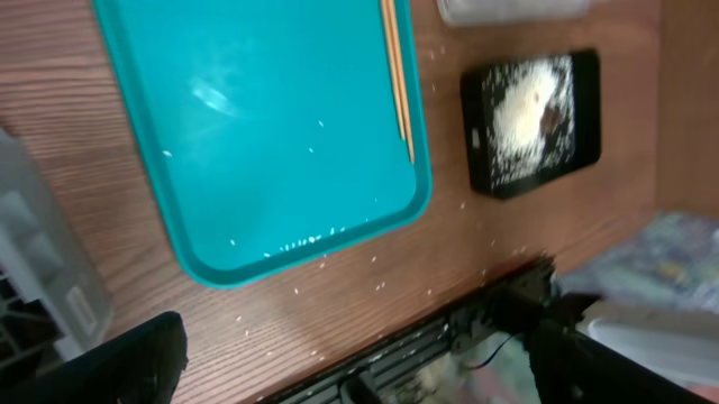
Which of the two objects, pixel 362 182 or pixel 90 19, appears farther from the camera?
pixel 362 182

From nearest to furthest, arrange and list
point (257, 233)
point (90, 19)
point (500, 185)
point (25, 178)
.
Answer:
point (25, 178)
point (90, 19)
point (257, 233)
point (500, 185)

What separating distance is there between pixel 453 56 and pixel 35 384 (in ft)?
1.662

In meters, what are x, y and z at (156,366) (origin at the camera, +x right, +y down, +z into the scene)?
(-0.046, 0.037, 0.082)

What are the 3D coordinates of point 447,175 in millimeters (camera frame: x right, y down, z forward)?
(119, -38, 501)

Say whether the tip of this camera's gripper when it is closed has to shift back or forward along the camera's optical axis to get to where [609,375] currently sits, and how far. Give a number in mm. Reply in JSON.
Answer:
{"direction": "back", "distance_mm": 28}

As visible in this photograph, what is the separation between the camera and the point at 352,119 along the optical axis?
41.4cm

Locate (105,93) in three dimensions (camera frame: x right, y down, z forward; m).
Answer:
(-0.212, -0.091, 0.300)

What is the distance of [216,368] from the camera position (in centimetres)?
37.6

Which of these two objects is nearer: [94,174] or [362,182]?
[94,174]

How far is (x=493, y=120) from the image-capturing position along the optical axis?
0.525 meters

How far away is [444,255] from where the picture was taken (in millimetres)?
518

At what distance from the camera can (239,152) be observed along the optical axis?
357 mm

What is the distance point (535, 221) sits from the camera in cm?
61.2

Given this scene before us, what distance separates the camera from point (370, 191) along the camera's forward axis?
0.438 m

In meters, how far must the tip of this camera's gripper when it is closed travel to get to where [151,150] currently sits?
0.294

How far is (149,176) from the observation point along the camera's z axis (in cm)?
31.0

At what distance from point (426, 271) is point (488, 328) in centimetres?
14.0

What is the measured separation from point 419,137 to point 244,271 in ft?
0.842

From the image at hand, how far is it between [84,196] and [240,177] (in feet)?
0.421

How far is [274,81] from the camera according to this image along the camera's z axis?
0.365 meters

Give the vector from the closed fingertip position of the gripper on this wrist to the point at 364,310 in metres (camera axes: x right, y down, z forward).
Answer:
(0.006, 0.102, 0.366)

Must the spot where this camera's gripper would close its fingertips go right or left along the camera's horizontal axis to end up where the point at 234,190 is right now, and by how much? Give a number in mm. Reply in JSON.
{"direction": "left", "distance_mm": 123}

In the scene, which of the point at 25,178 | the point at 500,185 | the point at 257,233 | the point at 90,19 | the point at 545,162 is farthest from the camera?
the point at 545,162

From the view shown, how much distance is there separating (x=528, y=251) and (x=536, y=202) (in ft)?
0.277

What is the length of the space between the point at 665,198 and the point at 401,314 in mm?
744
